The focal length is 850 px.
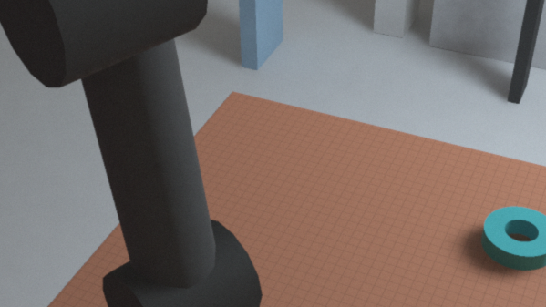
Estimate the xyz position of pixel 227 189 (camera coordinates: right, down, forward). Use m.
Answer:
(-0.049, 0.039, 0.917)

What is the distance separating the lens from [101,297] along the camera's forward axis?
31.29 inches

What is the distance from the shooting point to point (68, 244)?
1.836 m

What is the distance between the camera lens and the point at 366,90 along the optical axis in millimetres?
2288

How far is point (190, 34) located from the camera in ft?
8.348

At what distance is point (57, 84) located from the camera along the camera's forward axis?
1.526 ft

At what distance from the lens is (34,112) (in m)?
2.237

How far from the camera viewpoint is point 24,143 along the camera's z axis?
2.129 m

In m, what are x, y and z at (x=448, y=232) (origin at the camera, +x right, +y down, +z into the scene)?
(0.177, 0.080, 0.859)

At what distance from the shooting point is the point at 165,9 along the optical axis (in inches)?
18.48

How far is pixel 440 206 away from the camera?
0.890 meters

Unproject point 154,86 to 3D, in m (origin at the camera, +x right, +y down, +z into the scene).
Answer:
(-0.077, -0.044, 0.550)

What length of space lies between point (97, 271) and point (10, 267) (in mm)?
1044

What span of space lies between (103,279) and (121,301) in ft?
0.084

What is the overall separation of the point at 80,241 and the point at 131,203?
1301 millimetres
